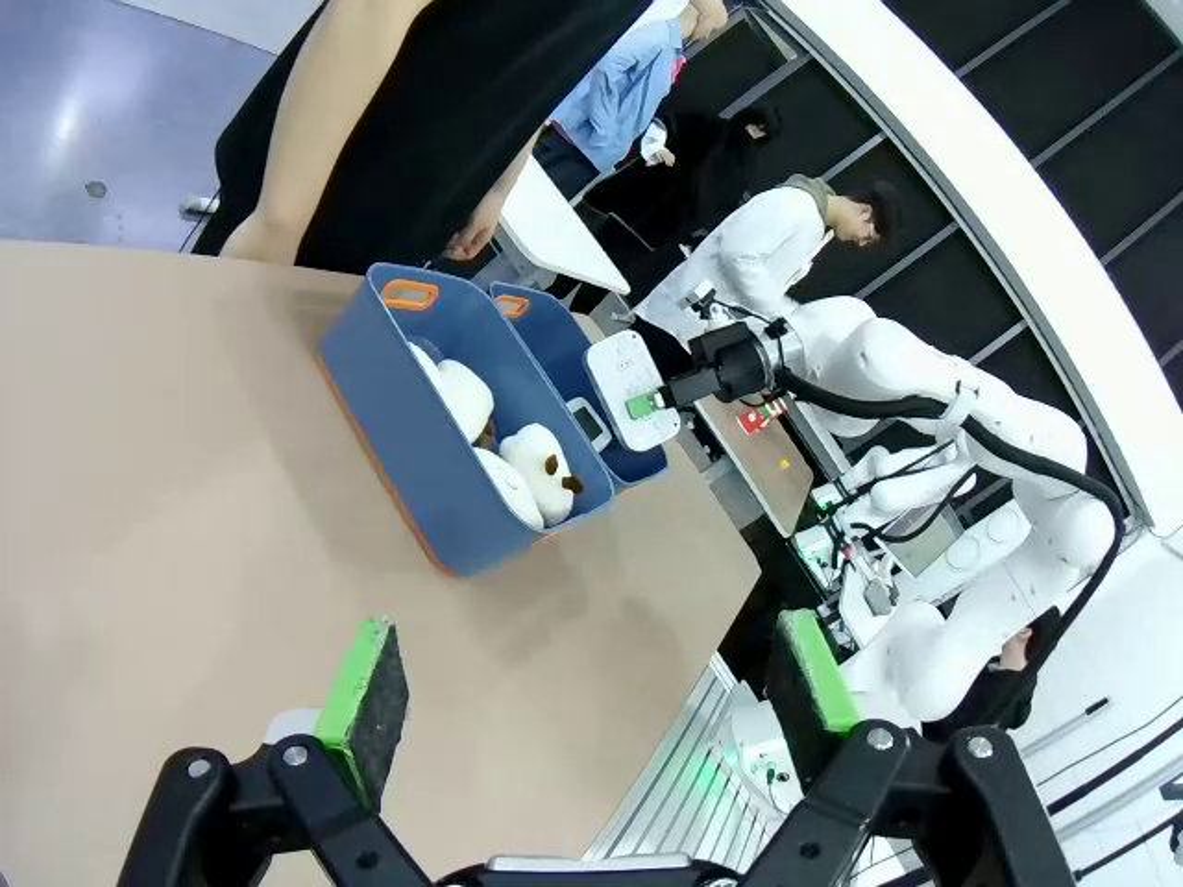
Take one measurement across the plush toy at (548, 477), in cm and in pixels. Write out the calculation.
Physical size ≈ 8.7 cm
Edges: (520, 433), (570, 511)
Size in the image = √((570 - 520)² + (511 - 433)²) = 93 px
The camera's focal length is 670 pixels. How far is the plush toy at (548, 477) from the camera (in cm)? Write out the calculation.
Depth = focal length · physical size / size in the image = 670 · 8.7 / 93 = 62.7 cm
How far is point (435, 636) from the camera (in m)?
0.49
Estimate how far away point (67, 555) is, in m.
0.28
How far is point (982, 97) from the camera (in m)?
3.42
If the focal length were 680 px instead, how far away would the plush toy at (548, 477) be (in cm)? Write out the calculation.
Depth = focal length · physical size / size in the image = 680 · 8.7 / 93 = 63.6 cm
